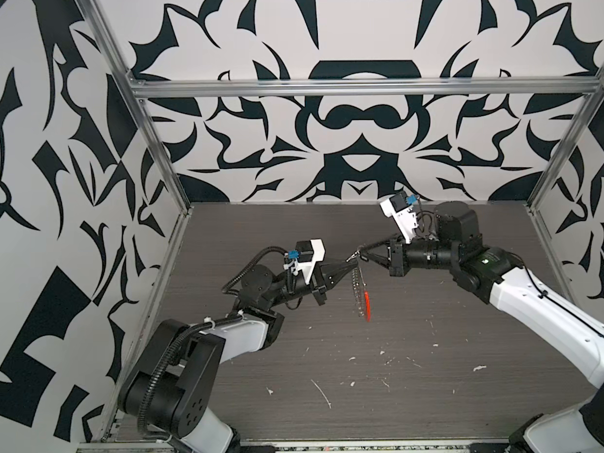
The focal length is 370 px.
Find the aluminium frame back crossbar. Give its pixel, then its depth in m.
(586, 88), 0.965 m
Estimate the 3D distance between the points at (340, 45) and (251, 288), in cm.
63.1
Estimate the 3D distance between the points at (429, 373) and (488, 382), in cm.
14.0
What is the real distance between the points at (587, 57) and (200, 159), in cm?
110.4
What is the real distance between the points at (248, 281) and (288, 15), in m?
0.615
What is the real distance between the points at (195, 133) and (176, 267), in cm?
40.0
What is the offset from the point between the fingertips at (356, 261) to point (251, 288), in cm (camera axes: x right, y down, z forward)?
-18.7, 4.2, -9.9
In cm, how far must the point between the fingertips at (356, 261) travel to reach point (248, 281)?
21.7
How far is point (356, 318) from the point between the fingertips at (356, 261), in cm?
27.7
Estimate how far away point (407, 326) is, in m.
0.961
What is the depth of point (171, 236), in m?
1.223
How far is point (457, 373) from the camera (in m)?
0.883
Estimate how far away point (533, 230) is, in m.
1.211
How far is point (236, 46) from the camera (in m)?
0.892
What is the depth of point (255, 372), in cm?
88.4
